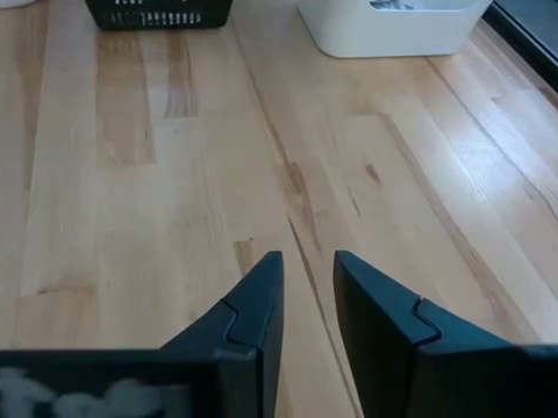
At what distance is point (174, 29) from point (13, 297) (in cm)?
30.1

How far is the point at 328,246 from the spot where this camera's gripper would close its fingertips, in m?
0.164

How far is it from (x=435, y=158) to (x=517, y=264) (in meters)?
0.111

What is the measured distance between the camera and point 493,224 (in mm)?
304

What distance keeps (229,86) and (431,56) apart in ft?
0.807

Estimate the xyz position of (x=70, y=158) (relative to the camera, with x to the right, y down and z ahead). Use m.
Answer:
(-0.157, -0.038, 0.285)

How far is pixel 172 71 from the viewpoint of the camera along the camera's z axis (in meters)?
0.358

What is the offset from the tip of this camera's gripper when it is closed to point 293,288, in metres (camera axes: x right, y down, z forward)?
(-0.002, 0.034, 0.140)

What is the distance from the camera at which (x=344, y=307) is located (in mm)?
93

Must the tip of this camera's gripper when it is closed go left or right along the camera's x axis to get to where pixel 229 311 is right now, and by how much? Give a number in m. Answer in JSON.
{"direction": "left", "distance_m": 0.020}

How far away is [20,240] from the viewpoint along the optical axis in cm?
24.2

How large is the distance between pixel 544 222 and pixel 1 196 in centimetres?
41.6

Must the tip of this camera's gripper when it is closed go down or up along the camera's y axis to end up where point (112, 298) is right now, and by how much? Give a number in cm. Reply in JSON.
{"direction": "down", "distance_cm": 3.6}

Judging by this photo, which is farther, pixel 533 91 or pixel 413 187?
pixel 533 91

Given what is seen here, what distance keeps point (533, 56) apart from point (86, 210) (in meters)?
0.516

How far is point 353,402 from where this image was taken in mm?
215

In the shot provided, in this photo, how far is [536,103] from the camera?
0.411 metres

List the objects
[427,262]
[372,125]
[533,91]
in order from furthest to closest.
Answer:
[533,91] → [372,125] → [427,262]

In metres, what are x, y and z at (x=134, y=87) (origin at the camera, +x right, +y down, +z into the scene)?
(-0.129, -0.108, 0.338)

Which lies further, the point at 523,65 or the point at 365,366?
the point at 523,65

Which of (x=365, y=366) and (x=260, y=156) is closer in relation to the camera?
(x=365, y=366)

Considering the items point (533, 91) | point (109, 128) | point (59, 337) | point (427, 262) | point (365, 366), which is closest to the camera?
point (365, 366)

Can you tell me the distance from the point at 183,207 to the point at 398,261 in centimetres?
16.0

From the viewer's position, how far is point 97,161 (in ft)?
0.939

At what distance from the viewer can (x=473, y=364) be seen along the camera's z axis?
0.044 m

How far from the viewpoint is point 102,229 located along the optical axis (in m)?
0.255

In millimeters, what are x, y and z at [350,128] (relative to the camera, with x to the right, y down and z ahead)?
(65, -74, 347)
